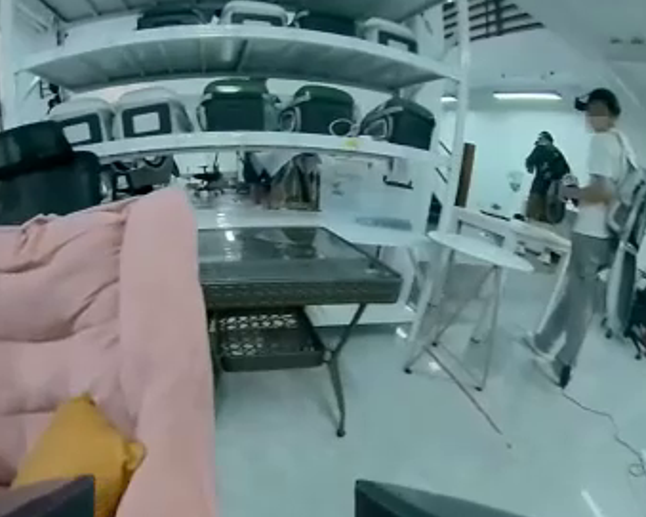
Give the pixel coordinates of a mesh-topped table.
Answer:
(273, 266)

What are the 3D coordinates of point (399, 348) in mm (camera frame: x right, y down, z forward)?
(472, 511, 1730)

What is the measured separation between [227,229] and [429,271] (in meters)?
1.133

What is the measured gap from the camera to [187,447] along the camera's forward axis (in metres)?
0.261

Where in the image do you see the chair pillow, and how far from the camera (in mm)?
(77, 453), 216 mm

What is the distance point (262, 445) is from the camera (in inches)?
34.88

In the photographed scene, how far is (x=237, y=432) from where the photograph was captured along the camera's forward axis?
3.012 ft

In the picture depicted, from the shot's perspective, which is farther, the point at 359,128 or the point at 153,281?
the point at 359,128

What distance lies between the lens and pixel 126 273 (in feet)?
1.367

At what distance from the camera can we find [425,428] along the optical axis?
1146 millimetres

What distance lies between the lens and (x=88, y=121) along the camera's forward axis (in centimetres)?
103.3

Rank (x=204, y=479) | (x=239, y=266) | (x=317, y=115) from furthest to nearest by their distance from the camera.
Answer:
(x=317, y=115)
(x=239, y=266)
(x=204, y=479)

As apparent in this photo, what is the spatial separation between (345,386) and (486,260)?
819 millimetres

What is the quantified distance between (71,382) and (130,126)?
48.57 inches

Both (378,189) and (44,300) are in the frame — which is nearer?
(44,300)

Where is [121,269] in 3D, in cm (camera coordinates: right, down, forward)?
(-34.5, 0.3, 42.5)

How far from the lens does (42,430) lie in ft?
0.958

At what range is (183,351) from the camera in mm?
335

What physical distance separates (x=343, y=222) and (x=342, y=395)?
99.1cm
